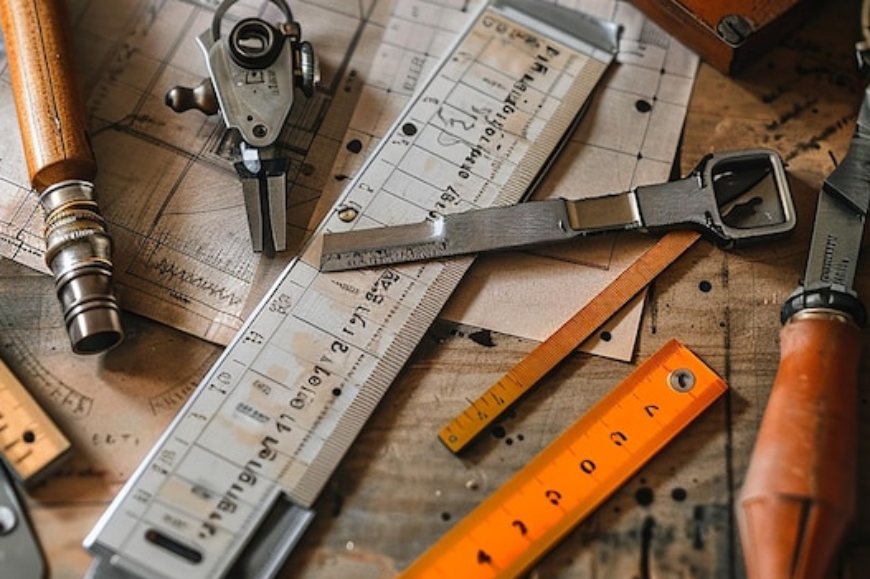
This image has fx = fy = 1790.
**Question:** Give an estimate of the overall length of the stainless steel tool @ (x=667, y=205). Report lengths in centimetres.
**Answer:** Approx. 11.6 centimetres.

